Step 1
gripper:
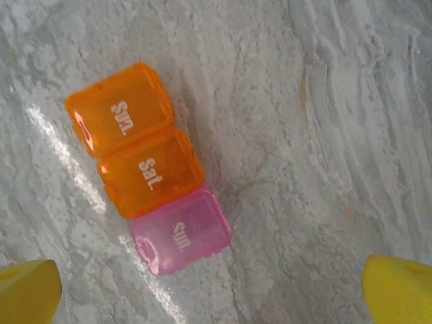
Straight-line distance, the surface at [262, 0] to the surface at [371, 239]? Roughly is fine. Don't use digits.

Five inches.

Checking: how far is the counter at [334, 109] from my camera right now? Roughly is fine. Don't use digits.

Six inches.

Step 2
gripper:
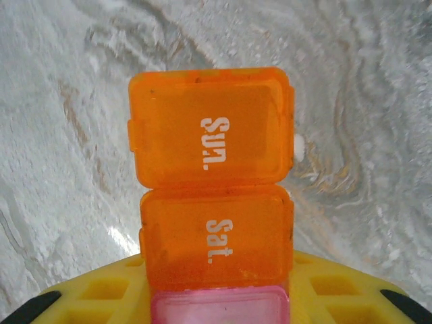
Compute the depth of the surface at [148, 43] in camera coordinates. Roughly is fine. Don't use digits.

Ten inches.

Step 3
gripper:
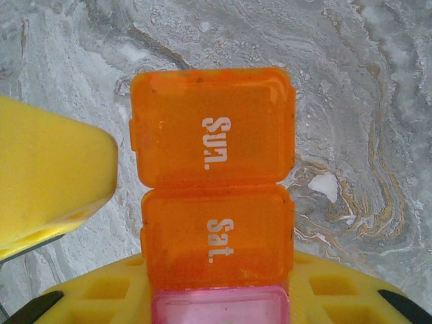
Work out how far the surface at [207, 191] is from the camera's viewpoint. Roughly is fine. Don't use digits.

Three inches.

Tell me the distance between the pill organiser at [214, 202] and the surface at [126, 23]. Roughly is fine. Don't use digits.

Eleven inches.

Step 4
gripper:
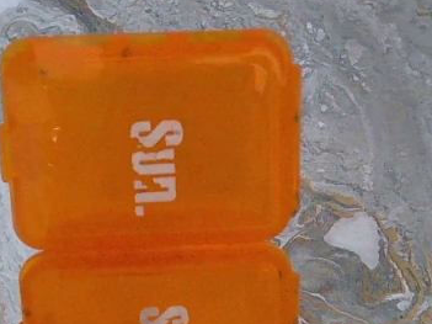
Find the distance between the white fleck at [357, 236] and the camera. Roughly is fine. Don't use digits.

Eight inches.

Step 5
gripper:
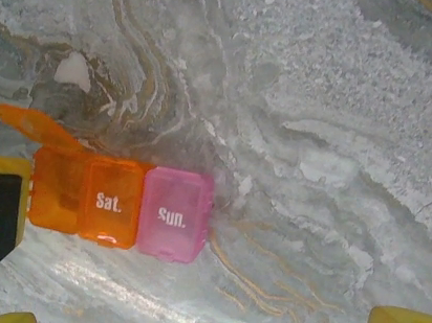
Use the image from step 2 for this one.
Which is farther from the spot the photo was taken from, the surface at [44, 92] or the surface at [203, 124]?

The surface at [44, 92].

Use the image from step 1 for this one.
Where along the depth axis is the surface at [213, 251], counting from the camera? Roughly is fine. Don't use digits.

Five inches.

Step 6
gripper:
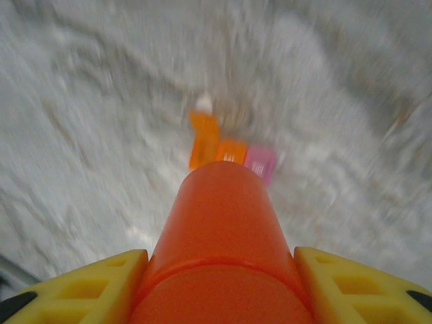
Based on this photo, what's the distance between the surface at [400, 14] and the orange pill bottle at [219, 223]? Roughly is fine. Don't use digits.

Twelve inches.

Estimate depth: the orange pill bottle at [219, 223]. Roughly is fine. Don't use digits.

Three inches.

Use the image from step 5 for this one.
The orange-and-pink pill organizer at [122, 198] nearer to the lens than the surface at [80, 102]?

Yes.

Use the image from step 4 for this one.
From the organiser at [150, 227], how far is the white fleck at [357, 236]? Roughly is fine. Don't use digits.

Six inches.

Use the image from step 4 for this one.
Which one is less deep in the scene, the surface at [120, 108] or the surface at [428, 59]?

The surface at [120, 108].

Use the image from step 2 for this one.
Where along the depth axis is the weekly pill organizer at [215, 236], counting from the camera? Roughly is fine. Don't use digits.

Three inches.

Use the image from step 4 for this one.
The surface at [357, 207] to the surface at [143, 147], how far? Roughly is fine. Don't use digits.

Six inches.

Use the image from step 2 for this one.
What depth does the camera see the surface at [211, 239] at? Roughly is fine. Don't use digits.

Three inches.

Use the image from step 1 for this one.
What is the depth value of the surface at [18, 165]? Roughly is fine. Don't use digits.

Six inches.

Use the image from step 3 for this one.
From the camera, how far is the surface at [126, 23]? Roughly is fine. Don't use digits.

Eleven inches.

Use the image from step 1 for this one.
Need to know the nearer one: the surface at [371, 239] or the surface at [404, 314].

The surface at [404, 314].

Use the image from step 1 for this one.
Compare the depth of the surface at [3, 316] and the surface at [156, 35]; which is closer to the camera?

The surface at [3, 316].

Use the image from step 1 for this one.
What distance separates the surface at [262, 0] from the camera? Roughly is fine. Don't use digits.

Six inches.

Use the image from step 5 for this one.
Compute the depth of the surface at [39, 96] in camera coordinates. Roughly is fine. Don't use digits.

Eight inches.

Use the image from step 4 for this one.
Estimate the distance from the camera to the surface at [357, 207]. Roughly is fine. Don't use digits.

Eight inches.

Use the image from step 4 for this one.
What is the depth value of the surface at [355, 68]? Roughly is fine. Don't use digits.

Eight inches.

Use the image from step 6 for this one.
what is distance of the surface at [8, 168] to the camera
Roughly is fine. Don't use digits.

Fourteen inches.

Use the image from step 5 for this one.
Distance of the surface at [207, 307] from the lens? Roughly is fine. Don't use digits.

Eight inches.

